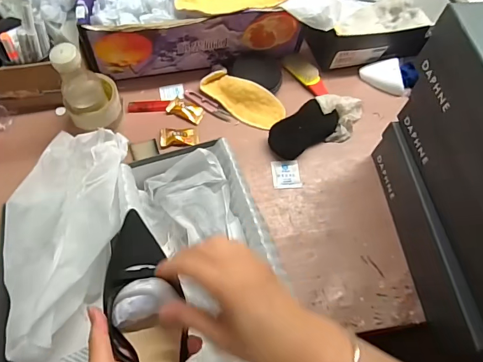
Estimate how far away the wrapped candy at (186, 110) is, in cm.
70.8
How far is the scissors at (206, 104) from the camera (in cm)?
71.2
